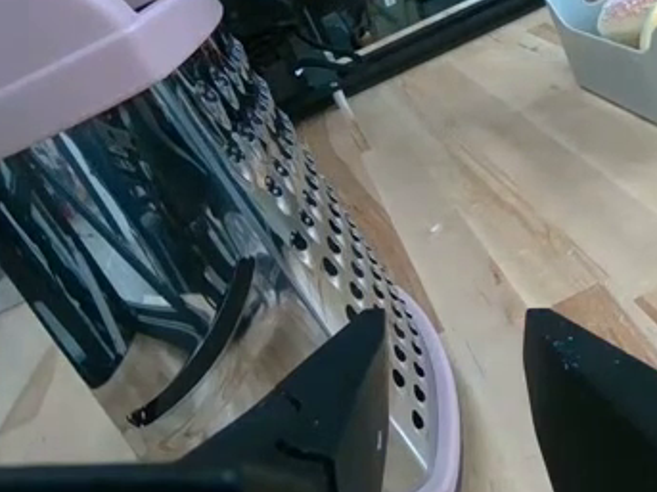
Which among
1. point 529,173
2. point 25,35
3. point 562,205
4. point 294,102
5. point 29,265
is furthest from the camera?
point 294,102

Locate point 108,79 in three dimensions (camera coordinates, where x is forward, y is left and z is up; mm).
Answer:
(161, 54, 42)

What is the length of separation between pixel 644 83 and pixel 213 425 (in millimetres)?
346

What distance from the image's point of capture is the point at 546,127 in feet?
1.514

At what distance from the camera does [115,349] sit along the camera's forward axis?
0.201m

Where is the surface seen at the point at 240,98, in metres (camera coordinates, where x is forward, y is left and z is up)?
(0.209, 0.028, 0.049)

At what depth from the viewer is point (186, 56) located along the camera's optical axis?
0.176 m

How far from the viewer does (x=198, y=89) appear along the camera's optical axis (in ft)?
0.597

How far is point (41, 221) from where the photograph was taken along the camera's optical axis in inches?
7.18

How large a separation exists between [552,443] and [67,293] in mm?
151

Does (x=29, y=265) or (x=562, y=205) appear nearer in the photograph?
(x=29, y=265)

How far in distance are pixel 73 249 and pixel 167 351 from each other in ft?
0.134

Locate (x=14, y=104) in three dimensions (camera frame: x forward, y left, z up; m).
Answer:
(0.163, 0.077, 0.035)

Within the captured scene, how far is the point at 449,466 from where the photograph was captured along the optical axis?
0.236 metres

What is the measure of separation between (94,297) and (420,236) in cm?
25.2

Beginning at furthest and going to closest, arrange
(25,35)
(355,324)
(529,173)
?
(529,173)
(25,35)
(355,324)

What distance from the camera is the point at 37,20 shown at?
15.5cm

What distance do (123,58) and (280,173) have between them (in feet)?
0.228

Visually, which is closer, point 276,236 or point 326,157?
point 276,236

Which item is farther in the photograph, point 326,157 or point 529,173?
point 326,157

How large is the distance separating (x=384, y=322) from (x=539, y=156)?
1.209 feet

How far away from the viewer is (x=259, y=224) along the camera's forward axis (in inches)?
7.52

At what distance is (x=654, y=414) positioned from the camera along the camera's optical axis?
0.064 metres
